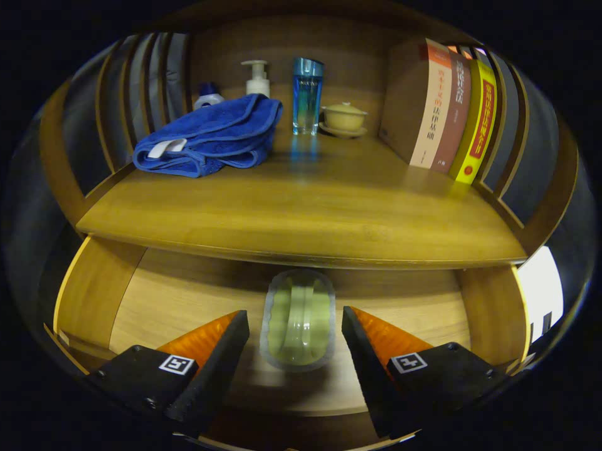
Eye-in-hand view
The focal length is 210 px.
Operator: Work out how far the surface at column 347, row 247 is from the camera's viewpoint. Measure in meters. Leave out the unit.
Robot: 0.138
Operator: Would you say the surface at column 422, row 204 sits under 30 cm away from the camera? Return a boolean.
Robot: true
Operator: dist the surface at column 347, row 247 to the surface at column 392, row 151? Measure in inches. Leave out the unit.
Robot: 10.7
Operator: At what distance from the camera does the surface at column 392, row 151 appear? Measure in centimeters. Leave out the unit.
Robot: 31.2
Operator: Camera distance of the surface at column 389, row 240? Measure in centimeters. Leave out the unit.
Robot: 14.3
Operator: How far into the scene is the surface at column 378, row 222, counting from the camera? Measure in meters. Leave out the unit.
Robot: 0.160
